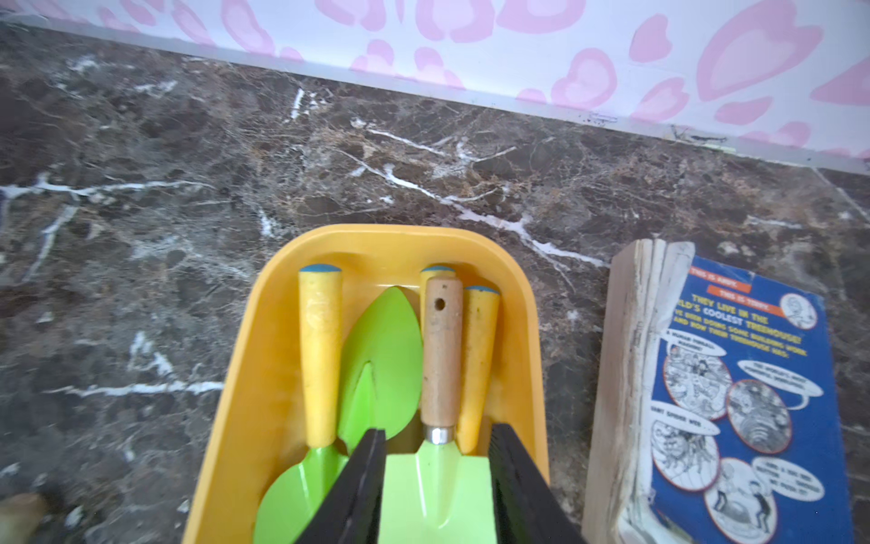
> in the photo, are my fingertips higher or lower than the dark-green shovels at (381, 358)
Lower.
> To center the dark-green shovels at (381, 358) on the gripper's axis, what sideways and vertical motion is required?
Left 34 mm, down 46 mm.
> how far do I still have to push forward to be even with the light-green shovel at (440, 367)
About 70 mm.
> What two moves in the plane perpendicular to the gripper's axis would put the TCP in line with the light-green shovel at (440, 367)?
Right 4 mm, down 34 mm.
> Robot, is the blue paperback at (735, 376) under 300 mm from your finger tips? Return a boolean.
True
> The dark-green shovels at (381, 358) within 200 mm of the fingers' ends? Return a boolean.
True
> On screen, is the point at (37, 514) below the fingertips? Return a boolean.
True.
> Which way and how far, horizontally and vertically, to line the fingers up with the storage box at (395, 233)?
Left 23 mm, up 24 mm.
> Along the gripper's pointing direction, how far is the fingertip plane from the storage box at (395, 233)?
About 115 mm.
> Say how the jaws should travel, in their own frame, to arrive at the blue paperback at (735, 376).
Right 189 mm, down 51 mm, forward 82 mm.
